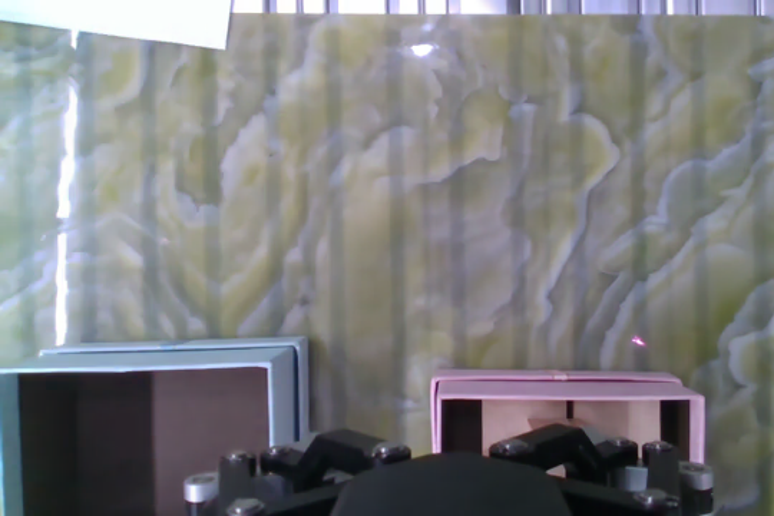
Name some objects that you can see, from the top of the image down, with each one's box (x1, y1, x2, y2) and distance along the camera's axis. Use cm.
1. light blue box: [0, 337, 310, 516], 37.7 cm
2. pink box: [431, 370, 705, 463], 37.1 cm

